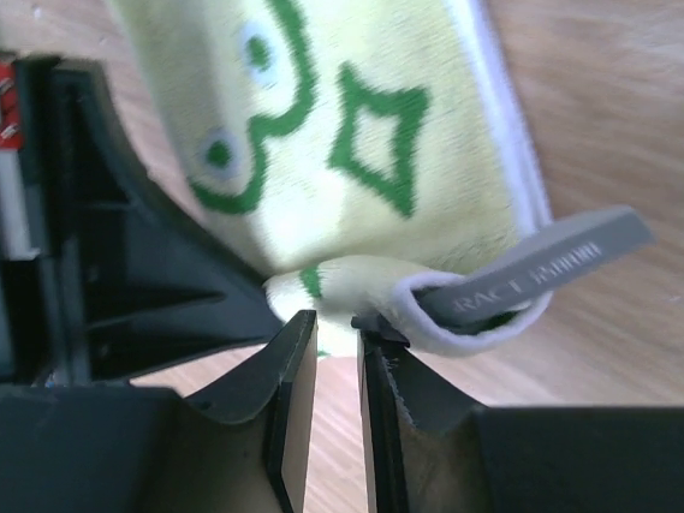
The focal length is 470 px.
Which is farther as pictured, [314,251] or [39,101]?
[314,251]

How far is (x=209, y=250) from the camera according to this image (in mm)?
168

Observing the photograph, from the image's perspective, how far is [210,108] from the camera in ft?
0.601

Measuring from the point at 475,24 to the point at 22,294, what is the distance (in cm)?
14.3

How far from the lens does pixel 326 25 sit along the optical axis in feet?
0.461

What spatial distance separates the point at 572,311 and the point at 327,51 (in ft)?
0.347

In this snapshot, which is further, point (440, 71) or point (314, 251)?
point (314, 251)

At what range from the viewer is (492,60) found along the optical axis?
123 millimetres

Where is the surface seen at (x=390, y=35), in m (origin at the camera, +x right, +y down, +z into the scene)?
(0.013, -0.060, 0.129)

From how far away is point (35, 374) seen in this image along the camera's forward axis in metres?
0.137

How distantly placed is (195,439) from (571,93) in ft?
0.387

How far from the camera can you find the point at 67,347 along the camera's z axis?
14.5cm

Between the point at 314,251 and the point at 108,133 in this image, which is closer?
the point at 108,133

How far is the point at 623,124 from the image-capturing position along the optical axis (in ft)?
0.370

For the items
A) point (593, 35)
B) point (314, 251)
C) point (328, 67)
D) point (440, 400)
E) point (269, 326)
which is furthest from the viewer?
point (269, 326)

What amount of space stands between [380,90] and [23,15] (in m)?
0.257

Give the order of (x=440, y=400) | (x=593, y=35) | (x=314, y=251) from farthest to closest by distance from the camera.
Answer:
1. (x=314, y=251)
2. (x=593, y=35)
3. (x=440, y=400)

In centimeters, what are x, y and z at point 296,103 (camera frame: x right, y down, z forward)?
(-1.5, -5.0, 15.5)

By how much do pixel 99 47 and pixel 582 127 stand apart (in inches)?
9.06

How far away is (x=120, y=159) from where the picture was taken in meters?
0.134

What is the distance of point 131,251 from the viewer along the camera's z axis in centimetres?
15.4

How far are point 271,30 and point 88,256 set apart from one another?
3.64 inches

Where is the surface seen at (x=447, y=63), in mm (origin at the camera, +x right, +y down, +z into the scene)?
(27, -50, 122)
